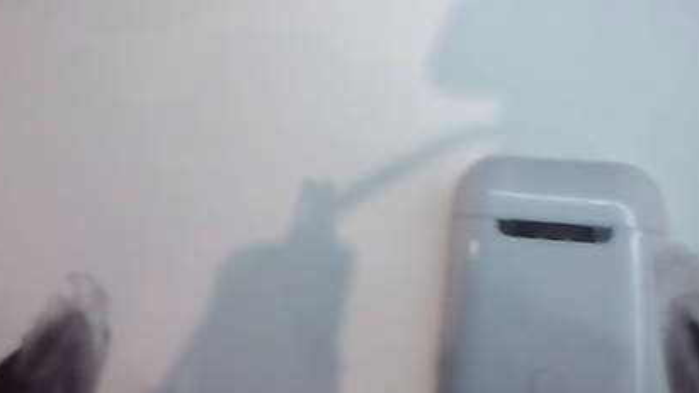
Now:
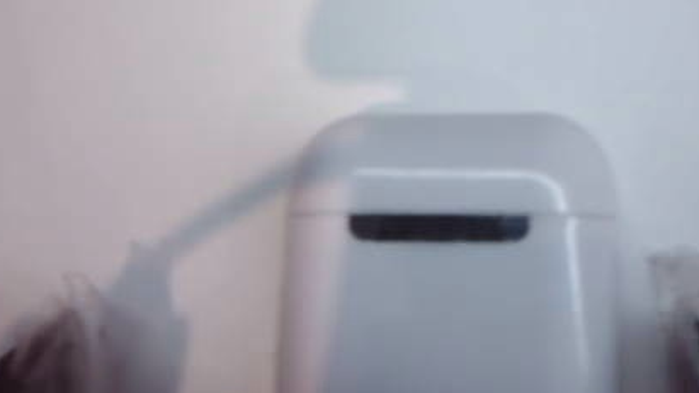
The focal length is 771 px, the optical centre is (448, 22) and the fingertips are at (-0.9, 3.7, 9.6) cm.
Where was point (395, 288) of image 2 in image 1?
[526, 268]
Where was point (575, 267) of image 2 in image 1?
[638, 265]
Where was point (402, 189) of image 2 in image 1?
[531, 205]
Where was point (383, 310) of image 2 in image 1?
[519, 281]
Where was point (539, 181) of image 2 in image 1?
[617, 205]
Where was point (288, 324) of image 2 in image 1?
[453, 289]
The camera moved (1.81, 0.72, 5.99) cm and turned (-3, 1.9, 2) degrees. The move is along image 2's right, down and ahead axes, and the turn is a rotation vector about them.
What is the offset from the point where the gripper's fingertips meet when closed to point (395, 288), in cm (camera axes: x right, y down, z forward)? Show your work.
In image 1: (526, 268)
Lens distortion: small
With the camera's turn undone = (526, 268) rotated by (3, -1.9, -2) degrees = (507, 221)
Parallax in x = 507 - 395 = 112 px
Pixels from centre = 507 - 448 = 59 px
Depth = (focal length · move right - pixels from centre · move ahead) / parallax = (771 · 1.81 - 59 · 5.99) / 112 = (1395.51 - 353.41) / 112 = 1042.1 / 112 = 9.3 cm
Right of the camera = (x - centre x) · depth / focal length = (395 - 448) · 9.3 / 771 = -0.6 cm
Down from the camera = (y - centre y) · depth / focal length = (288 - 22) · 9.3 / 771 = 3.2 cm
Offset = (right, down, depth) - fingertips = (-0.6, 3.2, 9.3) - (-0.9, 3.7, 9.6) = (0.3, -0.5, -0.3) cm
If I closed now, would that point be between the fingertips? yes
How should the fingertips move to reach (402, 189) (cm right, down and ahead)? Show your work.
In image 1: (531, 205)
Lens distortion: small
With the camera's turn undone = (531, 205) rotated by (3, -1.9, -2) degrees = (510, 160)
Parallax in x = 510 - 402 = 108 px
Pixels from centre = 510 - 448 = 62 px
Depth = (focal length · move right - pixels from centre · move ahead) / parallax = (771 · 1.81 - 62 · 5.99) / 108 = (1395.51 - 371.38) / 108 = 1024.13 / 108 = 9.5 cm
Right of the camera = (x - centre x) · depth / focal length = (402 - 448) · 9.5 / 771 = -0.6 cm
Down from the camera = (y - centre y) · depth / focal length = (189 - 22) · 9.5 / 771 = 2.1 cm
Offset = (right, down, depth) - fingertips = (-0.6, 2.1, 9.5) - (-0.9, 3.7, 9.6) = (0.3, -1.6, -0.1) cm
If I closed now, would that point be between the fingertips? maybe
